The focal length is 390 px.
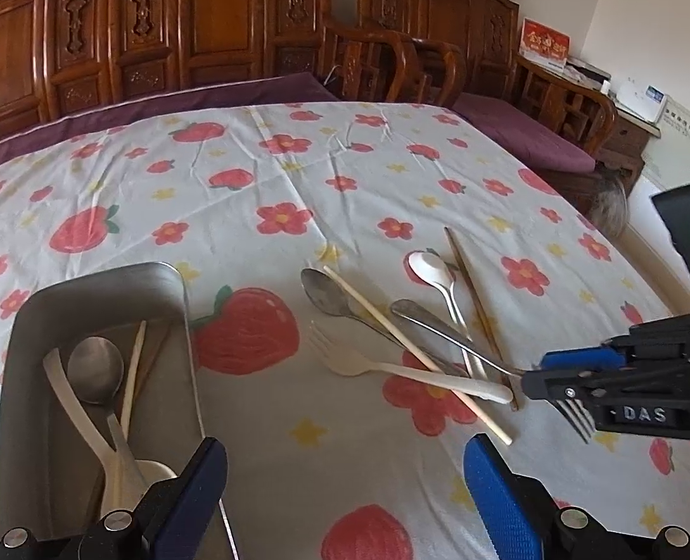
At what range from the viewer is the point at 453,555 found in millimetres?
169

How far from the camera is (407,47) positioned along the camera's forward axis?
28.03 inches

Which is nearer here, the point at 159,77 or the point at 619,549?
the point at 619,549

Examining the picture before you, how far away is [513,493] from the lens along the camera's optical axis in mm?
78

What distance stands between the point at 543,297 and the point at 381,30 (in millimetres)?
761

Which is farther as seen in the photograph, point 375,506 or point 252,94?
point 252,94

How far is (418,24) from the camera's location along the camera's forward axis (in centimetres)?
118.3

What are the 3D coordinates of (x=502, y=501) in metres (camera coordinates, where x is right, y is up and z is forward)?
(0.040, -0.054, 0.079)

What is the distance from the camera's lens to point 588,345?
303 millimetres

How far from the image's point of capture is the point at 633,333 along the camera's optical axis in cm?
20.0

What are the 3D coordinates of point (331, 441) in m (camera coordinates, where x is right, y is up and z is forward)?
(-0.008, -0.094, 0.215)

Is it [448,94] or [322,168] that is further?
[448,94]

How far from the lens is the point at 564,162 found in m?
0.99

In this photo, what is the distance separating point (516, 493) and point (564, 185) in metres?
1.23

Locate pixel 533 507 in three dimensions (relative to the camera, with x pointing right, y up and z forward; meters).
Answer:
(0.044, -0.051, 0.071)

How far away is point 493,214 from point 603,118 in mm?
1027

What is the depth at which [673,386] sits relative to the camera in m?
0.12

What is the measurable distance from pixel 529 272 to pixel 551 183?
84.2cm

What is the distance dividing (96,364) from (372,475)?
187 millimetres

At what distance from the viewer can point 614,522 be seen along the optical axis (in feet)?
0.60

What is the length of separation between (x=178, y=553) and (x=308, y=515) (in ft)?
0.43

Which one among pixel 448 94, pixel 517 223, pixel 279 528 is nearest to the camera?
pixel 279 528

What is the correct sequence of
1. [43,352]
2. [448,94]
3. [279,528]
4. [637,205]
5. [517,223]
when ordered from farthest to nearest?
1. [637,205]
2. [448,94]
3. [517,223]
4. [43,352]
5. [279,528]
